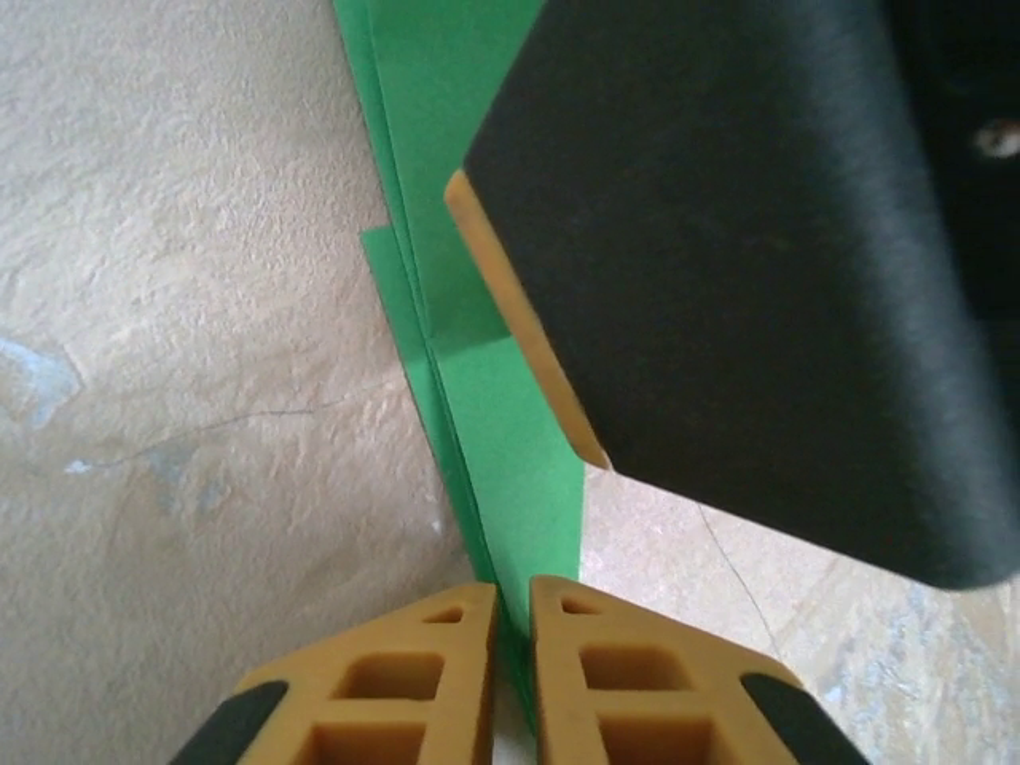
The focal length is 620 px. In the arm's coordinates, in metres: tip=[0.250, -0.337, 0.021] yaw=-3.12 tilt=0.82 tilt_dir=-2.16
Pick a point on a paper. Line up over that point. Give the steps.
Paper: pixel (431, 62)
Going straight down, the gripper lands at: (494, 601)
Gap right in the image ≈ -0.016 m
Gap up in the image ≈ 0.085 m
Image right, in the arm's axes = (cos(yaw), sin(yaw)) = (cos(-3.12), sin(-3.12)) = (-1.000, -0.022)
Image up, in the arm's axes = (-sin(yaw), cos(yaw)) = (0.022, -1.000)
Move = gap right · image right + gap up · image up = -0.016 · (-1.000, -0.022) + 0.085 · (0.022, -1.000) = (0.018, -0.085) m
Goal = tip + move = (0.250, -0.337) + (0.018, -0.085) = (0.268, -0.422) m
Distance to move = √(0.018² + (-0.085)²) = 0.087 m
Lined up already (within 0.02 m)? 0.087 ≥ 0.02, so no
